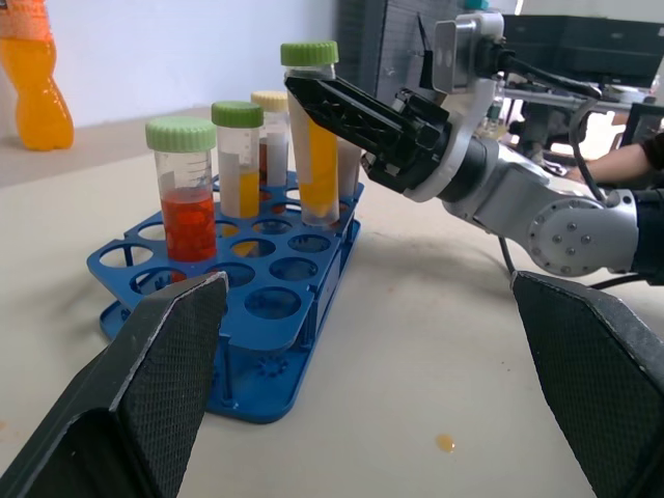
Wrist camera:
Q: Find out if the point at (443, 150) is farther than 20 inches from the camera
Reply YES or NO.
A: NO.
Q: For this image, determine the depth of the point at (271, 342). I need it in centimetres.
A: 17.6 centimetres.
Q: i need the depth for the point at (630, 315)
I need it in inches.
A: 2.7 inches.
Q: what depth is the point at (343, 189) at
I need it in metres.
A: 0.337 metres.
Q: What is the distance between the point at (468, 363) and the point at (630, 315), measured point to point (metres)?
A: 0.181 metres.
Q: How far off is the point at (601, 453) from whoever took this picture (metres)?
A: 0.069 metres.
